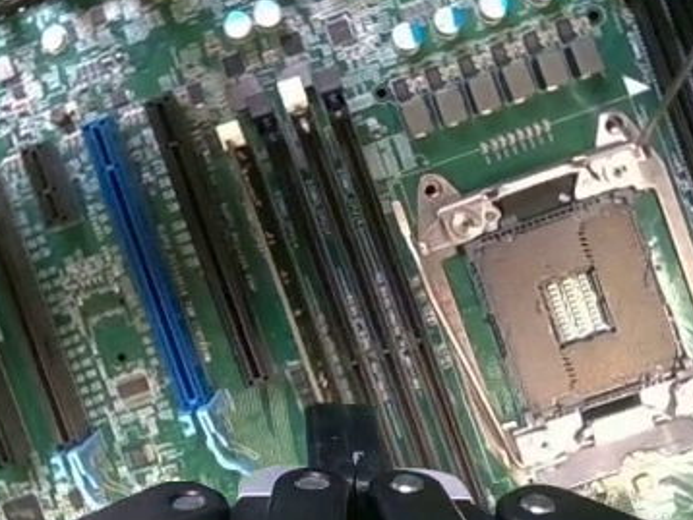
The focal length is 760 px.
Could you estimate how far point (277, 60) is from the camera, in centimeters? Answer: around 22.7 cm
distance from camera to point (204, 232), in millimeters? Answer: around 222 mm
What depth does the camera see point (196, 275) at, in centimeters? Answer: around 23.3 cm
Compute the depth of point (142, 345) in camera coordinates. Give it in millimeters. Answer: around 235 mm
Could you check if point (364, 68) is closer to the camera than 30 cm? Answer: yes
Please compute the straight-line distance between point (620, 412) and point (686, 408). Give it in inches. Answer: around 0.8 in
